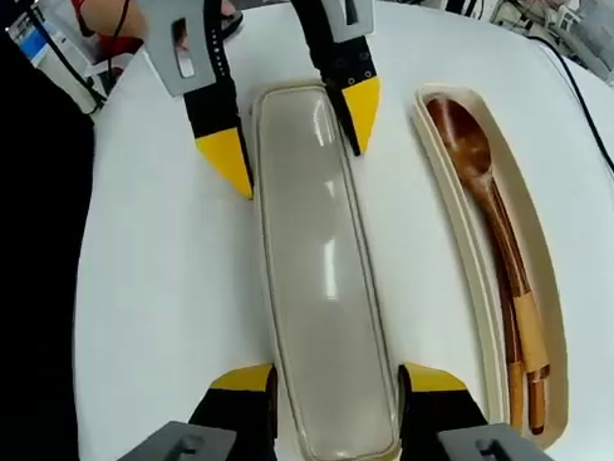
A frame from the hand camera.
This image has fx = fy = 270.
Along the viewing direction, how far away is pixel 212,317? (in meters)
around 0.13 m
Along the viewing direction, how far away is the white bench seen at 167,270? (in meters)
around 0.14 m
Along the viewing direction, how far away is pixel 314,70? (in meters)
around 0.18 m
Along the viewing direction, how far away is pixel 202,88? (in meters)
around 0.10 m
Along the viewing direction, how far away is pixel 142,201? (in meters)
around 0.16 m
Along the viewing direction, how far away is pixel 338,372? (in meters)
around 0.11 m
